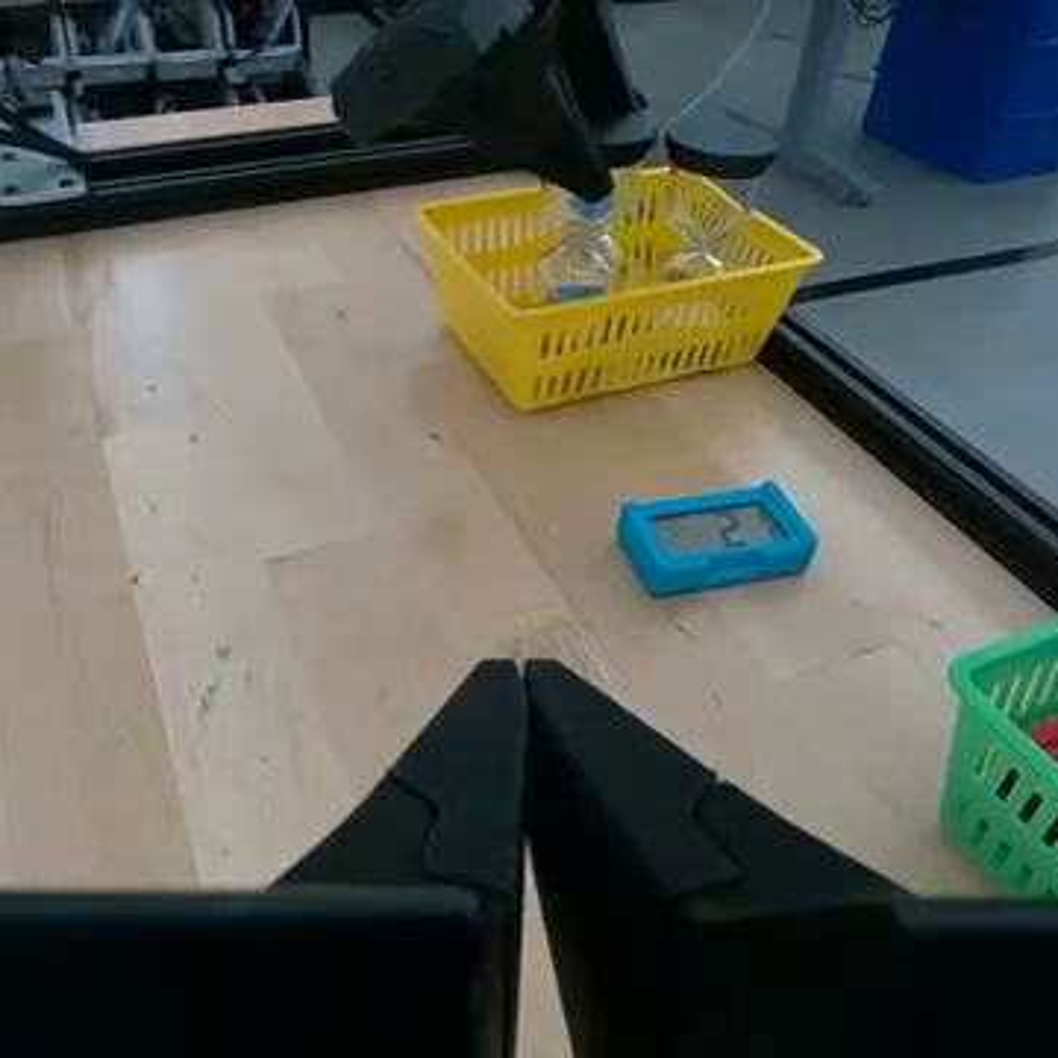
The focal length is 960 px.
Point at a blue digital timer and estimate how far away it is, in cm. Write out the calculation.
Pixel: (718, 539)
Opposite edges: (626, 553), (806, 526)
Span in pixels = √((806 − 626)² + (553 − 526)²) = 182 px
True span ≈ 6.6 cm
Depth = focal length × true span / span in pixels = 960 × 6.6 / 182 = 34.8 cm
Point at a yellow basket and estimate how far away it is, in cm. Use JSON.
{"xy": [574, 351], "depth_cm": 40.3}
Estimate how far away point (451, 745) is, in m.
0.082
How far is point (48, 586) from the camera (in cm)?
33.8
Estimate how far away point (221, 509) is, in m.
0.371
